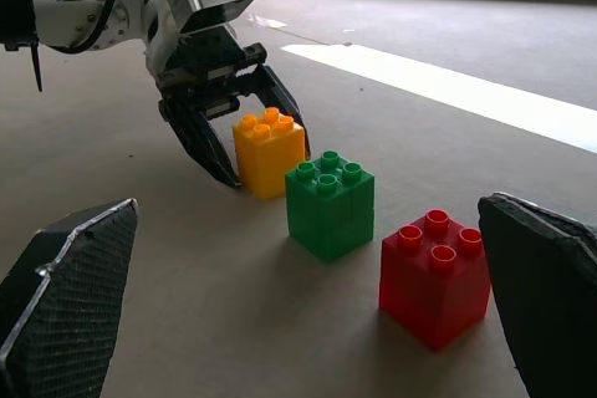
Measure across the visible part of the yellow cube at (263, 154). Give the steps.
Actual size ~ 4.0 cm
Edges: (236, 158), (305, 148)
Size in pixels = sqrt((305 - 236)**2 + (158 - 148)**2) = 70 px
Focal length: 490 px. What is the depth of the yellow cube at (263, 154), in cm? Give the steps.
Distance = focal length * actual size / size in pixels = 490 * 4.0 / 70 = 28.0 cm
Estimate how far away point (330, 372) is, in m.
0.185
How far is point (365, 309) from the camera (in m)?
0.210
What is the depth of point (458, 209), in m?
0.262
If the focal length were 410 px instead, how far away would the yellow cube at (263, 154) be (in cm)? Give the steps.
Distance = focal length * actual size / size in pixels = 410 * 4.0 / 70 = 23.4 cm
